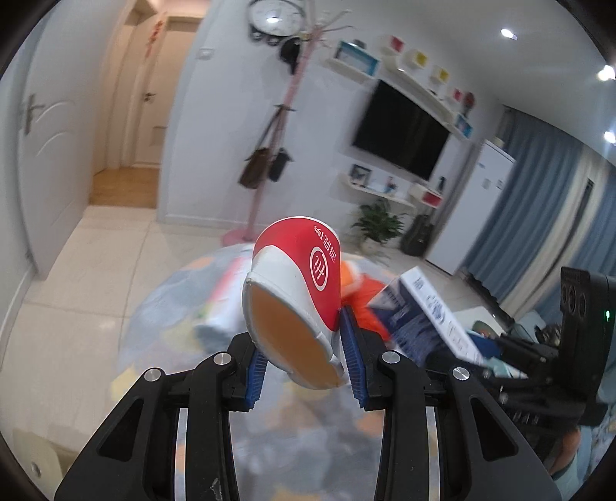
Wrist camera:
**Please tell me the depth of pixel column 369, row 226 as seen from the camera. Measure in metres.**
approximately 2.06 metres

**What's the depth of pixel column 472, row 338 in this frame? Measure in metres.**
approximately 0.17 metres

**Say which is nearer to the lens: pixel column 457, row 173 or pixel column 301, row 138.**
pixel column 301, row 138

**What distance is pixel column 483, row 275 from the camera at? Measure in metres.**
approximately 2.38 metres

